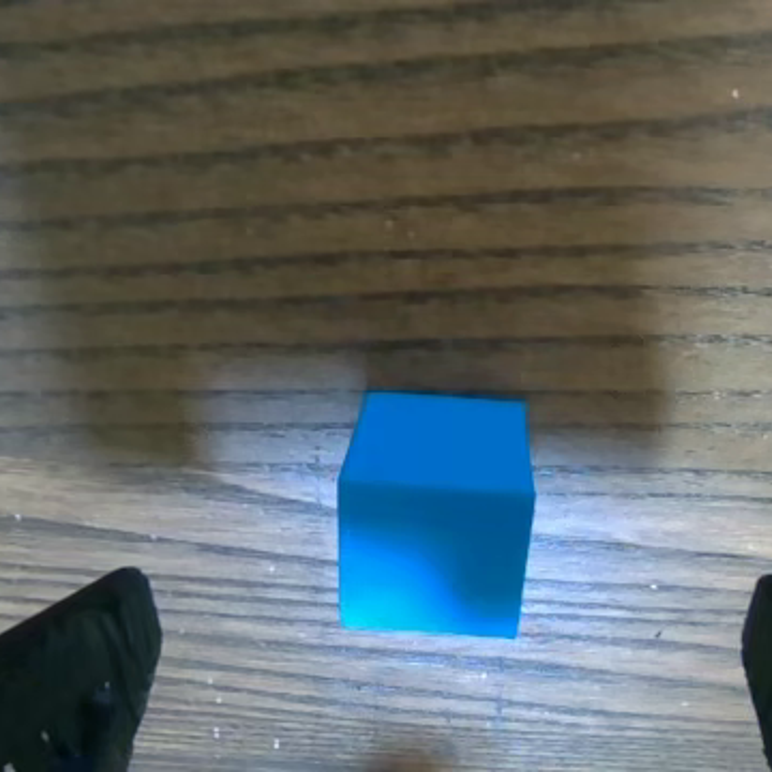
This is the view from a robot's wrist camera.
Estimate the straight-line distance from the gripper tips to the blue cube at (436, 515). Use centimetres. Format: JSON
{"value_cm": 1.6}

